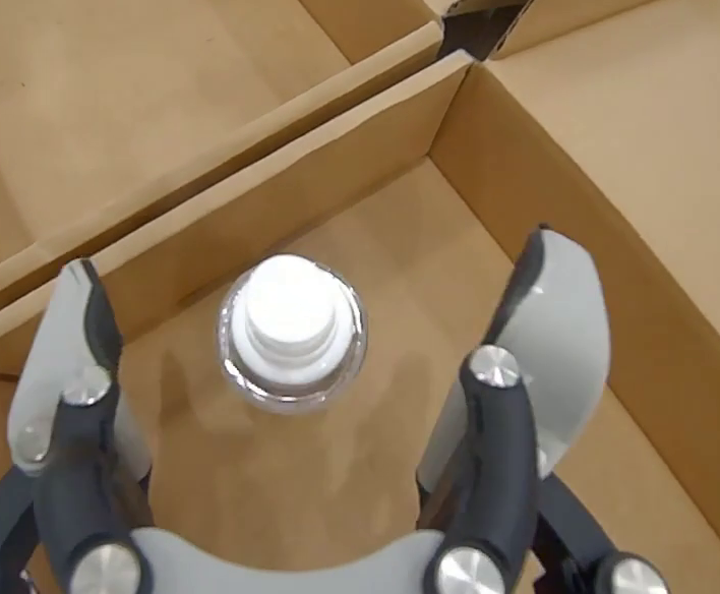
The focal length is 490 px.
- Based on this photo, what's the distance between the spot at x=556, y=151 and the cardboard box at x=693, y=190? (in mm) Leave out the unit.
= 57
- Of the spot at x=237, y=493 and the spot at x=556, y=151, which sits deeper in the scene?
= spot at x=237, y=493
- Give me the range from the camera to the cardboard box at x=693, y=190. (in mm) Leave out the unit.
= 184
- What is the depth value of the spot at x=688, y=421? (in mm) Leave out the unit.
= 195
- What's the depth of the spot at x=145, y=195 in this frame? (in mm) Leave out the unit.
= 156
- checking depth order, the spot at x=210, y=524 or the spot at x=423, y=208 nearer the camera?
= spot at x=210, y=524
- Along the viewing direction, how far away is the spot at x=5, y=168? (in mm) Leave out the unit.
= 213
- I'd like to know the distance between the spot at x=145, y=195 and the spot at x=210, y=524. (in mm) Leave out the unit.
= 132
